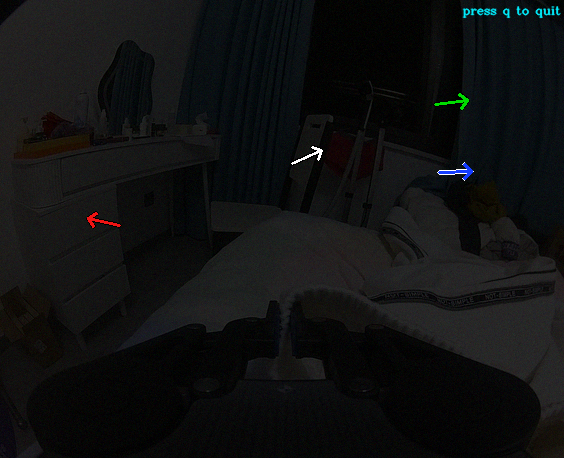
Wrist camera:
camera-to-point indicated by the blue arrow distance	1.234 meters.
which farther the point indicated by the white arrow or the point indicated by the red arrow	The point indicated by the white arrow.
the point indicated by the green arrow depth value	1.064 meters.
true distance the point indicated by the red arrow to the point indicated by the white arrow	1.021 meters.
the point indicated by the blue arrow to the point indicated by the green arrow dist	0.426 meters.
